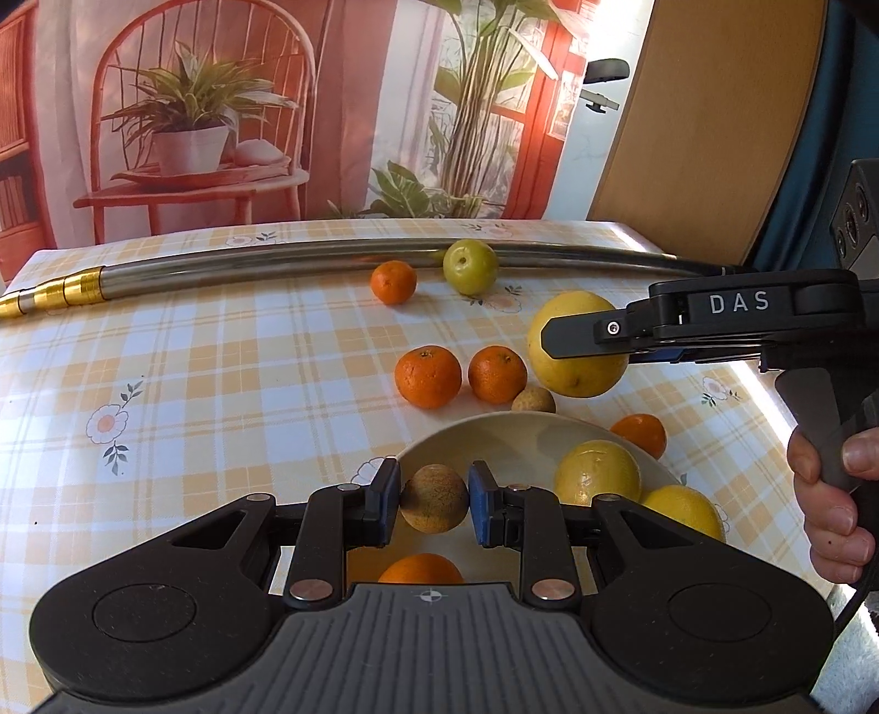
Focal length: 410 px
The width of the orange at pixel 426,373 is 39 mm.
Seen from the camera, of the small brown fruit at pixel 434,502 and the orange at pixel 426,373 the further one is the orange.
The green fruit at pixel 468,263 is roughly 46 mm across.
